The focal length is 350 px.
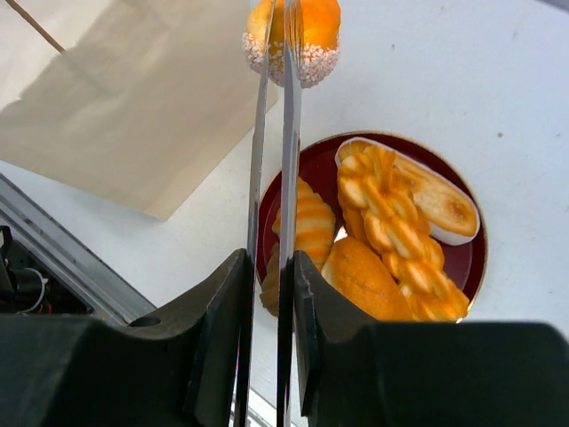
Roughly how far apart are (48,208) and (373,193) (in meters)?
0.525

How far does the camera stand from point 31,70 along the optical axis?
1.195 ft

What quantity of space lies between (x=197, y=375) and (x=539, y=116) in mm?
581

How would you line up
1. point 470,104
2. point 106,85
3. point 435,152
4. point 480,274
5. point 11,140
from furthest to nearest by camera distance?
point 470,104 → point 435,152 → point 480,274 → point 106,85 → point 11,140

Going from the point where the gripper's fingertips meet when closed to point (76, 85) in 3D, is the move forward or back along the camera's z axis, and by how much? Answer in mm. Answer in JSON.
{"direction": "forward", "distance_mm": 120}

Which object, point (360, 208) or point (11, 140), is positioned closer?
point (11, 140)

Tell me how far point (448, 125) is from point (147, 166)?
0.414 m

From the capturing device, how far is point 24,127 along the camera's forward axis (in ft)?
0.848

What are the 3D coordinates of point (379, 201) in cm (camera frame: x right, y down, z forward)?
(10.5, -1.9, 38.6)

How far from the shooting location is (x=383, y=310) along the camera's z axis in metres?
0.370

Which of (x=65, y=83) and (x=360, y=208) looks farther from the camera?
(x=360, y=208)

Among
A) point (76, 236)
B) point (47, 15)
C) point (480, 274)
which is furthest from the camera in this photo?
point (76, 236)

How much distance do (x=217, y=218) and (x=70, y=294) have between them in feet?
0.856

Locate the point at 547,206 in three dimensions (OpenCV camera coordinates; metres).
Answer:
(0.346, -0.016, 0.453)

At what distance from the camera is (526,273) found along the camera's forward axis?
44.1 centimetres

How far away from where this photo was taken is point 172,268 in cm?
51.6

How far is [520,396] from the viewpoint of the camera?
0.098 feet

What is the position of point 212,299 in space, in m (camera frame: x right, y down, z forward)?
(-0.019, 0.021, 0.091)

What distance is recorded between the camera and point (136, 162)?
1.311 ft

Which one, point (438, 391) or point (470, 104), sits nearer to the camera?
point (438, 391)

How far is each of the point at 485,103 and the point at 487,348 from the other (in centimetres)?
56.4

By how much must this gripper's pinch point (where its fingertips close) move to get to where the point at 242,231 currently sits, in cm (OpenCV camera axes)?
(-5.6, 0.2, 36.2)

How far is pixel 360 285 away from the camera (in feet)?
1.241

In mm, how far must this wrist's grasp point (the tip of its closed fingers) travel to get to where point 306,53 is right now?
94

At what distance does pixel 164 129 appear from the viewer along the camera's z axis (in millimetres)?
396

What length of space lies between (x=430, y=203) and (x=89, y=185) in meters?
0.391

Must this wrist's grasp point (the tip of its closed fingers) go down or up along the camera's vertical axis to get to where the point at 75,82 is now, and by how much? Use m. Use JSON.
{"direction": "up", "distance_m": 0.122}
